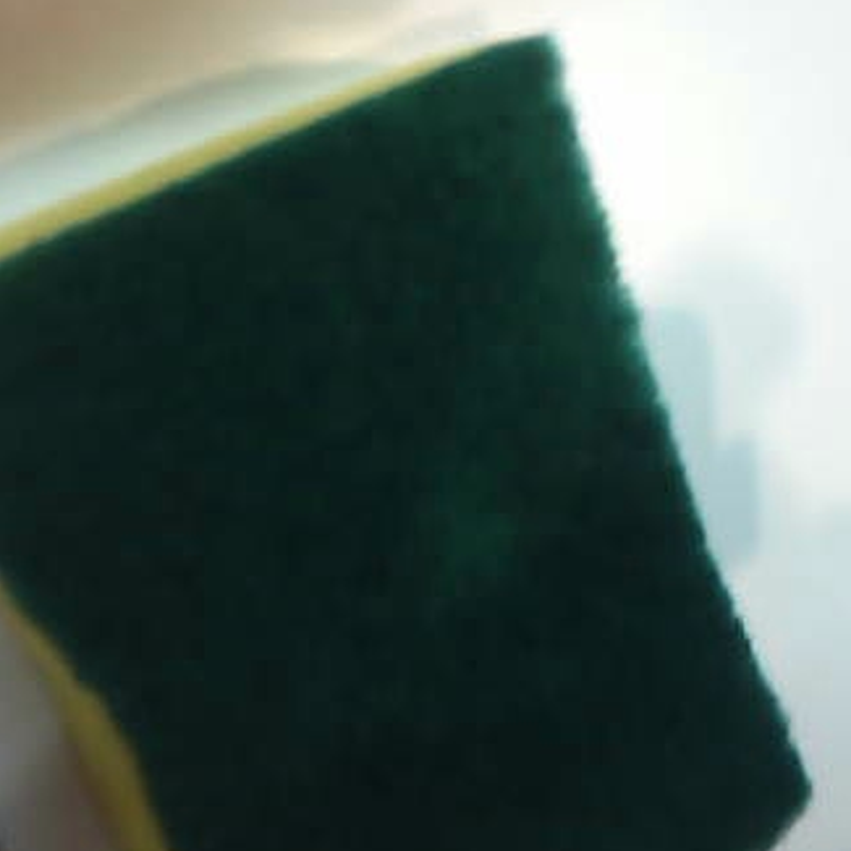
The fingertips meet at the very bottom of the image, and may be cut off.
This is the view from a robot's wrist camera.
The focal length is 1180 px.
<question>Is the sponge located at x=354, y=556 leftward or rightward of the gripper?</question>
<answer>left</answer>
